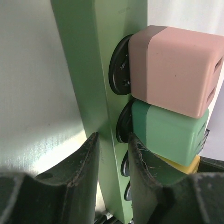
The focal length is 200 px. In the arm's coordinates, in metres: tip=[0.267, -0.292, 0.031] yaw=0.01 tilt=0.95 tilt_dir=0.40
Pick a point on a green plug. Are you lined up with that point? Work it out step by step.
Green plug: at (169, 133)
Going straight down, the gripper lands at: (113, 136)
Gap right in the image ≈ 0.006 m
Gap up in the image ≈ 0.017 m
Image right, in the arm's axes = (cos(yaw), sin(yaw)) = (cos(0.01), sin(0.01)) = (1.000, 0.010)
Image up, in the arm's axes = (-sin(yaw), cos(yaw)) = (-0.010, 1.000)
Move = gap right · image right + gap up · image up = 0.006 · (1.000, 0.010) + 0.017 · (-0.010, 1.000) = (0.006, 0.017) m
Target = tip + move = (0.267, -0.292) + (0.006, 0.017) = (0.273, -0.275) m
Length of the move = √(0.006² + 0.017²) = 0.018 m
Lined up (within 0.02 m)? 0.018 < 0.02, so yes
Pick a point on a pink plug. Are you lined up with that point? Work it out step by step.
Pink plug: at (175, 70)
Going straight down, the gripper lands at: (113, 136)
Gap right in the image ≈ 0.001 m
Gap up in the image ≈ 0.059 m
Image right, in the arm's axes = (cos(yaw), sin(yaw)) = (cos(0.01), sin(0.01)) = (1.000, 0.010)
Image up, in the arm's axes = (-sin(yaw), cos(yaw)) = (-0.010, 1.000)
Move = gap right · image right + gap up · image up = 0.001 · (1.000, 0.010) + 0.059 · (-0.010, 1.000) = (0.000, 0.059) m
Target = tip + move = (0.267, -0.292) + (0.000, 0.059) = (0.267, -0.233) m
Length of the move = √(0.000² + 0.059²) = 0.059 m
Lined up (within 0.02 m)? 0.059 ≥ 0.02, so no
